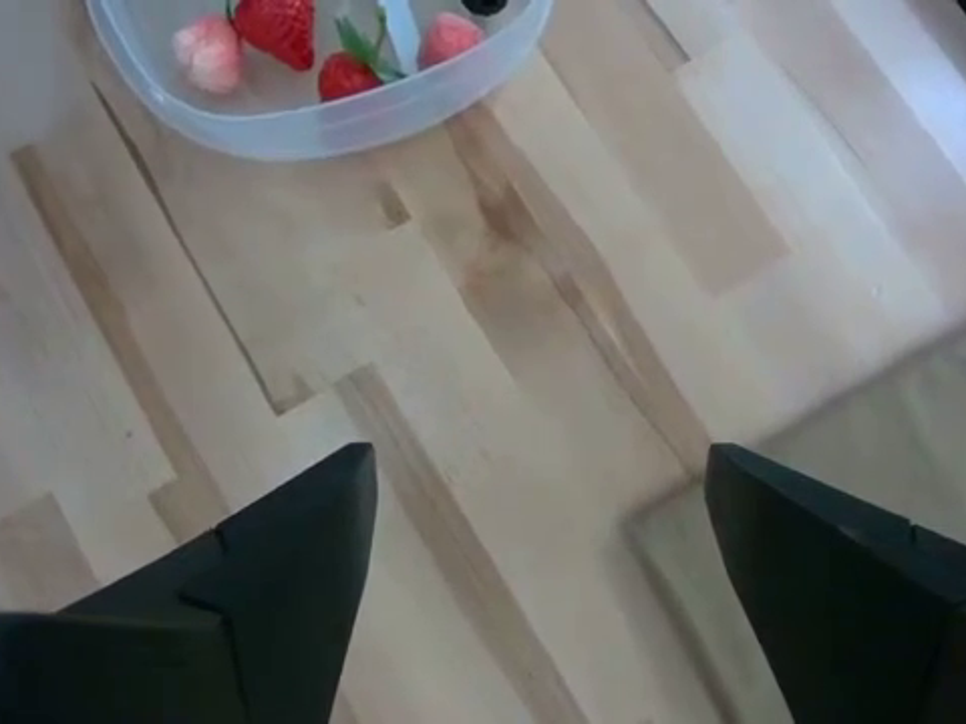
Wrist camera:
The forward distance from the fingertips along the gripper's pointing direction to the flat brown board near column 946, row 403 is 15.0 centimetres.
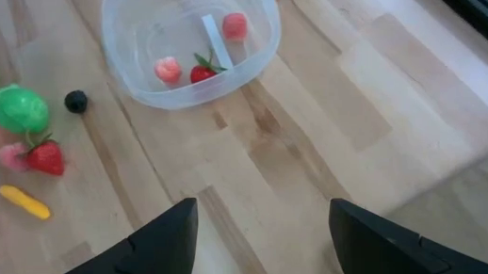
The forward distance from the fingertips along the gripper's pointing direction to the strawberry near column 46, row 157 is 18.6 centimetres.
